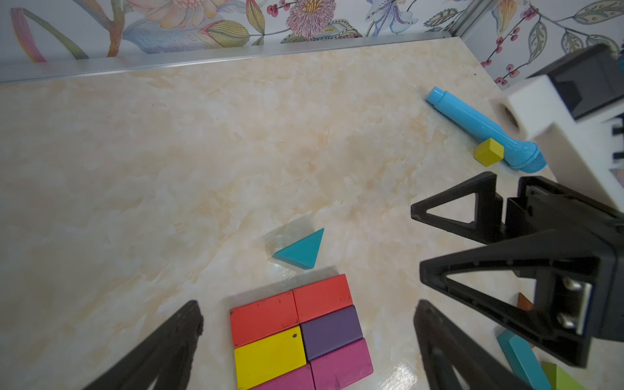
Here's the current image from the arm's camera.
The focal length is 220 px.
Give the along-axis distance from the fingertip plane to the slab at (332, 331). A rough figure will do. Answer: 7 cm
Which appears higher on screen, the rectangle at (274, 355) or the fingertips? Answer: The fingertips
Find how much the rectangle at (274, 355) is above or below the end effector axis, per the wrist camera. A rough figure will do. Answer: Down by 12 cm
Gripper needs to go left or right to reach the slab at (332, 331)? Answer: Right
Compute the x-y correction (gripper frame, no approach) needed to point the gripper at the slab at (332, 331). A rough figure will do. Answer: Right by 2 cm, down by 12 cm
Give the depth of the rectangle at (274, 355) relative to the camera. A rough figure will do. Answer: 19 cm
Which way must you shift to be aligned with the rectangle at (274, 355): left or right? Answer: Left
